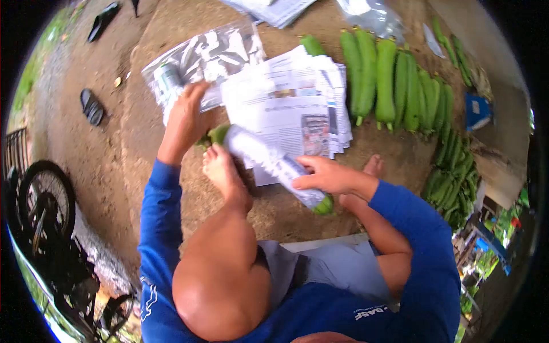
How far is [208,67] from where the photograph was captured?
0.422m

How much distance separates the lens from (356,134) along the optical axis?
1.925ft

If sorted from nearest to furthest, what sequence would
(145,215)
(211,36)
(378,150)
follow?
(145,215)
(211,36)
(378,150)

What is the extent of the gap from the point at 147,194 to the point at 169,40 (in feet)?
1.647

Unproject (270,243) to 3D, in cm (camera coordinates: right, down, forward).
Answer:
(-0.8, 14.4, 35.3)

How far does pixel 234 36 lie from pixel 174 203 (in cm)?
48.0

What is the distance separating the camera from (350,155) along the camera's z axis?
60.1cm

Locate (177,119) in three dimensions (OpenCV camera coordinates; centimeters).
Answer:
(-17.3, -9.9, 27.1)

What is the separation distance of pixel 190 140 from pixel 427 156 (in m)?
0.981

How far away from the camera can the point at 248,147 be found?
362mm

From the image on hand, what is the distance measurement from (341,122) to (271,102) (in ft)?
0.713

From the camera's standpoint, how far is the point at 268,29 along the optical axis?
405mm

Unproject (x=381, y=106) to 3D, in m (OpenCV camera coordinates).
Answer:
(0.314, -0.199, 0.418)

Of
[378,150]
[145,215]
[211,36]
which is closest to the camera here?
[145,215]

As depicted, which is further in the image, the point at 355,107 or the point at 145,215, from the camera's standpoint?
the point at 355,107

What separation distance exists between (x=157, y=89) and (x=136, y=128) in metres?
0.176

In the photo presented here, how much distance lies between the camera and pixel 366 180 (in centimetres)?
30.9

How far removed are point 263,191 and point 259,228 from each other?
18.0cm

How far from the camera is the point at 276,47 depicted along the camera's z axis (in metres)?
0.424

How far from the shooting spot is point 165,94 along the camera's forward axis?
38.4 centimetres

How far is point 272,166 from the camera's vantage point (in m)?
0.361

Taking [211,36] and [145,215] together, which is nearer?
[145,215]
